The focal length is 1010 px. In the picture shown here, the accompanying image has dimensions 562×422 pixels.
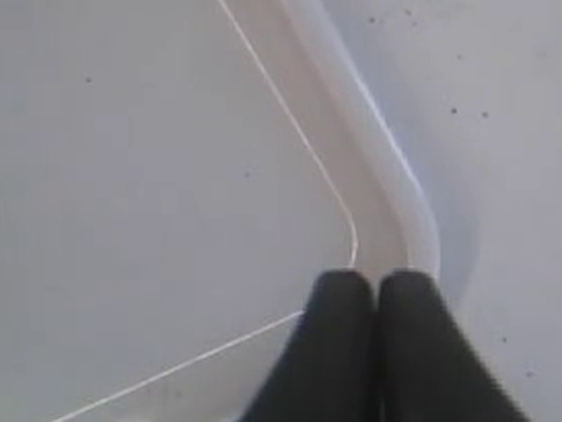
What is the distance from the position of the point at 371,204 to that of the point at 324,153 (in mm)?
15

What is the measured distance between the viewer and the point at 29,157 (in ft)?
0.727

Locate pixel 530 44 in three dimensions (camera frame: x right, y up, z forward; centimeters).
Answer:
(5.1, 3.4, 20.1)

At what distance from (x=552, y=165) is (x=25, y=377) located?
125 millimetres

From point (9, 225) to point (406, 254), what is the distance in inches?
3.39

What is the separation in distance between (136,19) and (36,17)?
0.021 m

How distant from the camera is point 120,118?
0.216 metres

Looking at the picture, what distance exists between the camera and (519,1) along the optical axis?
19.9 cm

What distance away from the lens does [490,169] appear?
0.209 meters

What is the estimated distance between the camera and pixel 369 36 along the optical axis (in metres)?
0.205

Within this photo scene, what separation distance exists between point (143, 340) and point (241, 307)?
2.3 centimetres

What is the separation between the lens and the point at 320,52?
20.6 centimetres

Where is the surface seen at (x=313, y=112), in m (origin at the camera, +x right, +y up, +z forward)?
(0.007, 0.020, 0.209)

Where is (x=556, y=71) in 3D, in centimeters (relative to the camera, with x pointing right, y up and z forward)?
(5.6, 2.8, 20.2)

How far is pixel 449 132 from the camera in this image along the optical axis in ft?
0.684

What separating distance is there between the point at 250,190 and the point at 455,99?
4.7 centimetres

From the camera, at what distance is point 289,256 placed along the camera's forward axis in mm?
219

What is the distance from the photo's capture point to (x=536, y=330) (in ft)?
0.711
